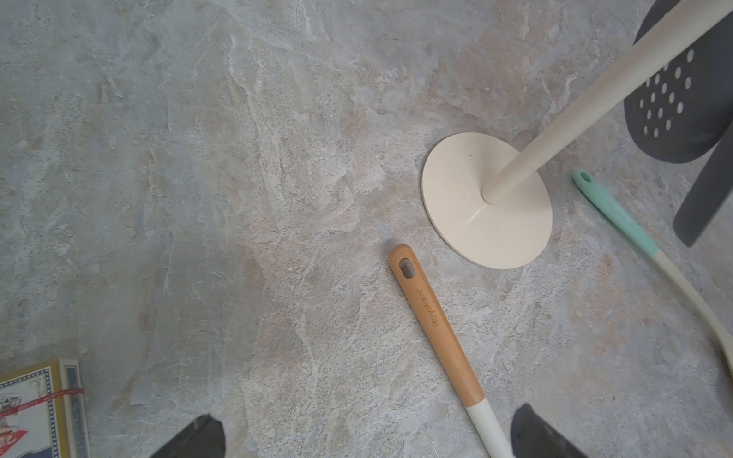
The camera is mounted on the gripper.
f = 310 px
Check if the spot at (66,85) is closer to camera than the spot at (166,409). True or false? False.
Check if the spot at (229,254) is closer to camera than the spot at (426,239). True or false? True.
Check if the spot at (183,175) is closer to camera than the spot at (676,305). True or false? True.
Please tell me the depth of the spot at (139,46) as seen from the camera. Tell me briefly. That's 11.3 in.
